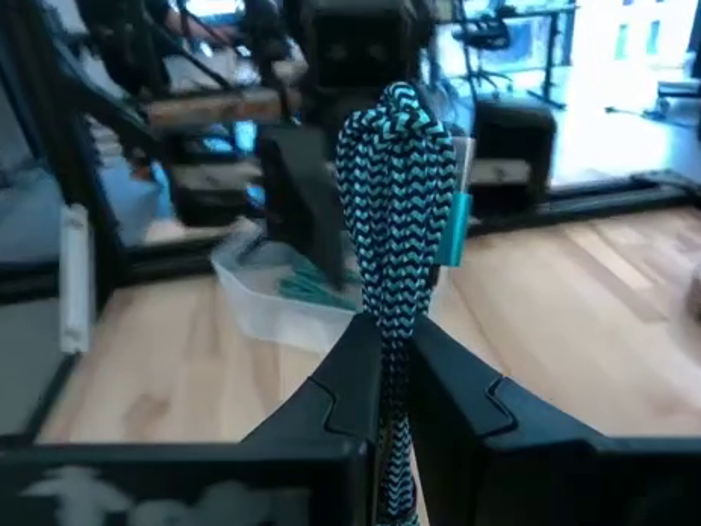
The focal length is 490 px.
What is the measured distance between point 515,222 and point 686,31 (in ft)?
14.33

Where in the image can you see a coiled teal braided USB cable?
(397, 170)

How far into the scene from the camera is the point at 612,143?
3.29 metres

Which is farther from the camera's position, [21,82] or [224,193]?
[21,82]

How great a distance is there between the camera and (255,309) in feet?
1.47

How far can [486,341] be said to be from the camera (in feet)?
1.44

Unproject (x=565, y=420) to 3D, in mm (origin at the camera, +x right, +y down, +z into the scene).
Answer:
(29, 21, 65)

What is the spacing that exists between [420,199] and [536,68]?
4.95 meters

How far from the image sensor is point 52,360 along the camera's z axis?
1.546 feet

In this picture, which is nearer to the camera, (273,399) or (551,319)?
(273,399)

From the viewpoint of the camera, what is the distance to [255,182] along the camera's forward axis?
245 millimetres

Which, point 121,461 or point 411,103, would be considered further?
point 411,103

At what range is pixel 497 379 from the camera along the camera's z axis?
7.7 centimetres

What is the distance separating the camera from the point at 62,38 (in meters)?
0.47

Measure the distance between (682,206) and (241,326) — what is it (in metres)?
0.56

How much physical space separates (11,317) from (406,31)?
1.769 feet

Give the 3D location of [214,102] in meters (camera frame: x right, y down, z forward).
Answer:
(-0.413, -0.488, 1.496)

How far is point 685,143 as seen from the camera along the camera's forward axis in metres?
3.17
